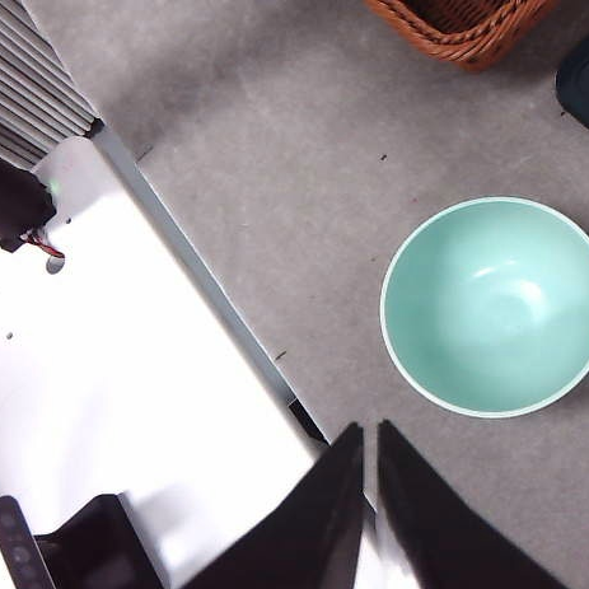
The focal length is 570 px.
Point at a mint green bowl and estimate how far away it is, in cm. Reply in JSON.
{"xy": [498, 295], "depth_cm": 35.4}
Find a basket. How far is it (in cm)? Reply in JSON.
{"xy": [466, 32], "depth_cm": 33.9}
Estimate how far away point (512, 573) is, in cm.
7.0
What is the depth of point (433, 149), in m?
0.400
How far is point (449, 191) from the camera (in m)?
0.388
